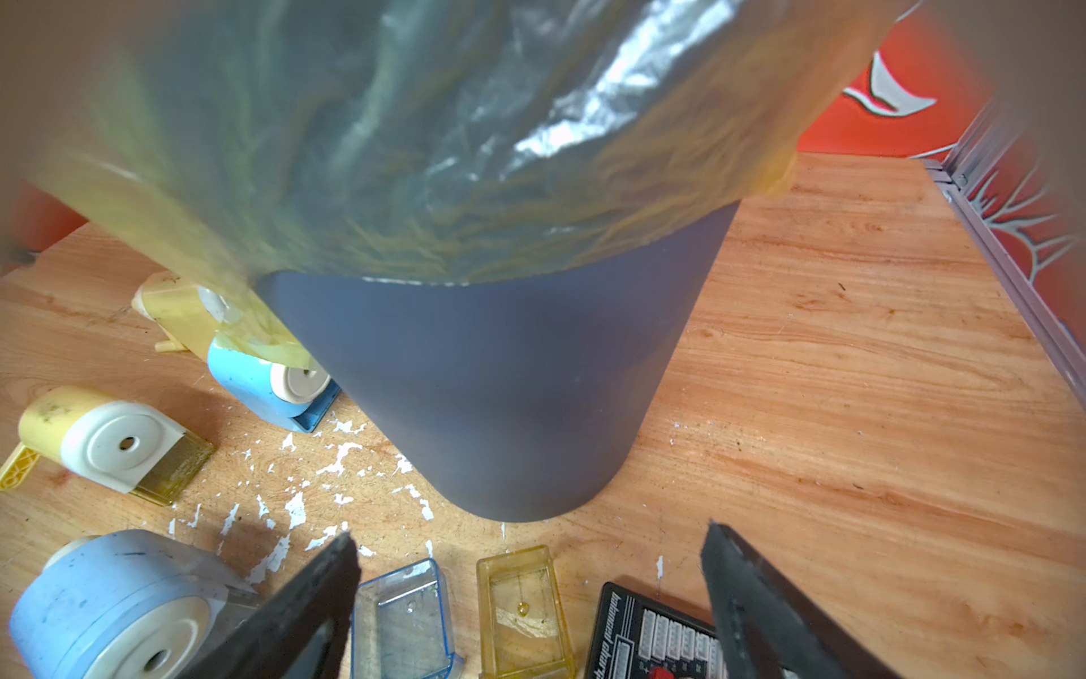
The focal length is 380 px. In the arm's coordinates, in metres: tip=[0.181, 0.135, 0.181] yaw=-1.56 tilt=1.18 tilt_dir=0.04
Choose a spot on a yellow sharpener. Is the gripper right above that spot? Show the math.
Yellow sharpener: at (99, 434)
Going straight down, the gripper lands at: (556, 626)
Offset right in the image ≈ -0.277 m
Offset up in the image ≈ 0.083 m
Image right, in the arm's axes = (cos(yaw), sin(yaw)) = (cos(-1.56), sin(-1.56)) = (0.011, -1.000)
Image up, in the arm's axes = (-sin(yaw), cos(yaw)) = (1.000, 0.011)
Move = offset right * image right + offset up * image up = -0.277 * (0.011, -1.000) + 0.083 * (1.000, 0.011) = (0.080, 0.278) m
New position = tip + move = (0.181, 0.135) + (0.080, 0.278) = (0.261, 0.413) m
Length of the move = sqrt(0.080^2 + 0.278^2) = 0.289 m
Lined up (within 0.02 m)? 0.289 >= 0.02, so no
